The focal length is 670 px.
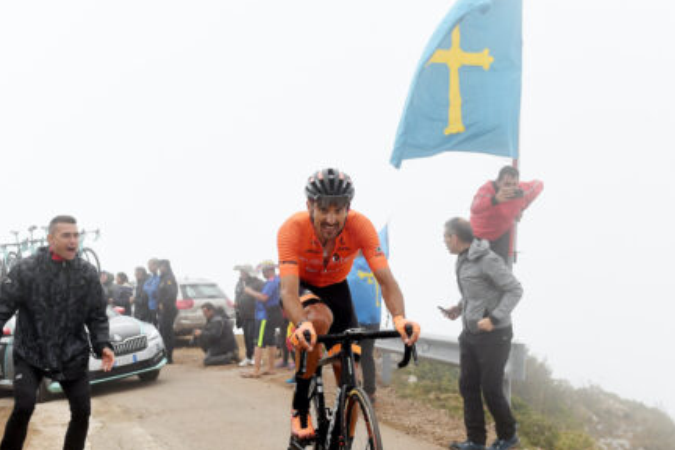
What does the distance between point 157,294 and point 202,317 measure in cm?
330

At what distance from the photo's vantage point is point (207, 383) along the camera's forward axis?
472 inches

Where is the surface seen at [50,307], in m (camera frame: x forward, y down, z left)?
(5.25, 0.66, 2.28)

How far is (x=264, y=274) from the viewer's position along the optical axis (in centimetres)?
1289

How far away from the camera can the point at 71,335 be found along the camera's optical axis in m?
5.32

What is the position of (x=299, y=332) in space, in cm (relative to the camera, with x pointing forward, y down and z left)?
(372, 60, 22)

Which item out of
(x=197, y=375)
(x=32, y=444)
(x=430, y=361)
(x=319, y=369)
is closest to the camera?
(x=319, y=369)

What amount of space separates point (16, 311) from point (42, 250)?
0.57 metres

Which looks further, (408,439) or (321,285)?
(408,439)

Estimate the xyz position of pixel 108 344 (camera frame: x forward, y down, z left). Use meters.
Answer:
(5.44, 0.99, 1.89)

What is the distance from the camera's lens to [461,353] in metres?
6.81

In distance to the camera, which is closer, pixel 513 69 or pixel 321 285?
pixel 321 285

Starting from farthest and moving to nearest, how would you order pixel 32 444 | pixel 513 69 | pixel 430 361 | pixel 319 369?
1. pixel 430 361
2. pixel 513 69
3. pixel 32 444
4. pixel 319 369

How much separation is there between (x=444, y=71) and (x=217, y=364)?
8.94m

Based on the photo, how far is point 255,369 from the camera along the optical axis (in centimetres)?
1288

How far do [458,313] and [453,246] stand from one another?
71 cm

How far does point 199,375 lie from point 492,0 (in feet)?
28.7

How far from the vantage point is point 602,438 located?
1024 cm

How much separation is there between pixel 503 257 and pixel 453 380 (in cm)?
326

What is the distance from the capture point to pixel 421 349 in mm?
10507

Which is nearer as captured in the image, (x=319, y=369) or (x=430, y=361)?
(x=319, y=369)

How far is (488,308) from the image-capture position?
6608mm

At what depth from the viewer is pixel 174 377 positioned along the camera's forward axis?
13046 mm
